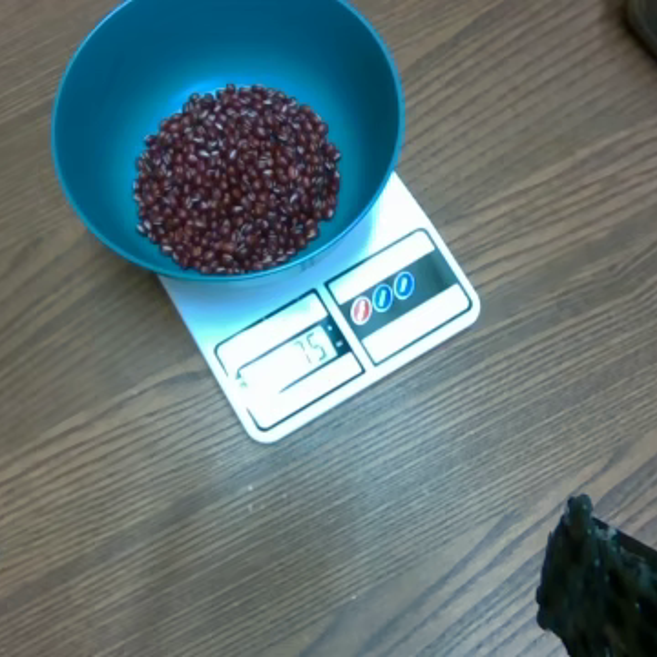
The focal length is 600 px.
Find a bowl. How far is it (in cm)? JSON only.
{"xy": [170, 48], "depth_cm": 32.4}
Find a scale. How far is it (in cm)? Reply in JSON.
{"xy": [303, 331], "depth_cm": 33.6}
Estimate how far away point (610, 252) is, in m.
0.356
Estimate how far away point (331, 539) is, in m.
0.326
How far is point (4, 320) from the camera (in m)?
0.369
